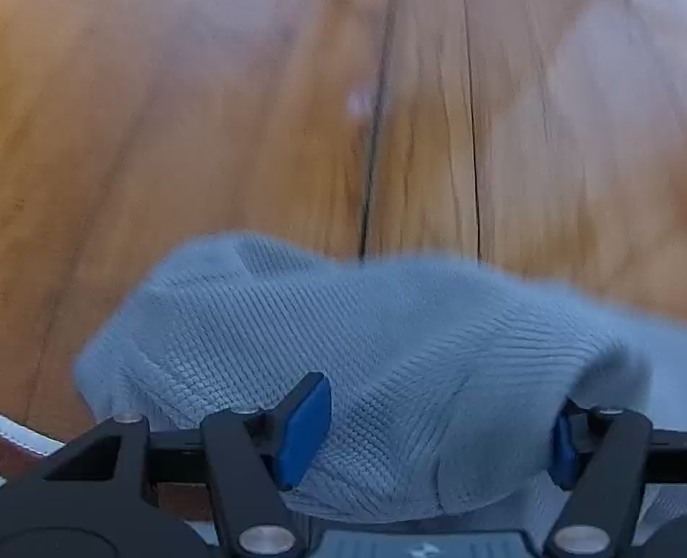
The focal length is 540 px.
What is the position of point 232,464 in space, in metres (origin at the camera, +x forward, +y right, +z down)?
(0.083, -0.019, 0.030)

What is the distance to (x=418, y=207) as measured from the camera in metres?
0.270

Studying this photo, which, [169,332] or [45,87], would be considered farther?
[45,87]

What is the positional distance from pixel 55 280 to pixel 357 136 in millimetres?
171

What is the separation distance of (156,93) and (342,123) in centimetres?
10.5

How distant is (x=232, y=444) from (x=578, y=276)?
0.792 feet

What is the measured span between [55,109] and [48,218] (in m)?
0.069

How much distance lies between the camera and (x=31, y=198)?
8.63 inches

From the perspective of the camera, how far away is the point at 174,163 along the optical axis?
0.247m

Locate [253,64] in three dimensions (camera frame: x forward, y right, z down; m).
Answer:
(0.292, -0.056, -0.124)

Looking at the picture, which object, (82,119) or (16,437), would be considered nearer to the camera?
(16,437)

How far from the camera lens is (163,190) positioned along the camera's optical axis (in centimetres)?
23.8

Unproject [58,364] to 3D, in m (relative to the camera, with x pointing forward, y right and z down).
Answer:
(0.191, -0.116, 0.033)

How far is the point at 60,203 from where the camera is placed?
0.730ft

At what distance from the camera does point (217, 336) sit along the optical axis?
0.509 ft

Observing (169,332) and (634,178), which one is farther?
(634,178)

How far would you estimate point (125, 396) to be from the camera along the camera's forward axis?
0.519 feet

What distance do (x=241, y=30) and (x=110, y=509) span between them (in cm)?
30.4

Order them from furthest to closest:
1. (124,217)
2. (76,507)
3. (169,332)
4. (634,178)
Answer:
(634,178) > (124,217) > (169,332) > (76,507)

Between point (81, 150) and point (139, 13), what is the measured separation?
11.6cm

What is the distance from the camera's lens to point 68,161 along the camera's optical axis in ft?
0.765

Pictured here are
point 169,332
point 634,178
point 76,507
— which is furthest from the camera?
point 634,178

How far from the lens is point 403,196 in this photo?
0.271 metres
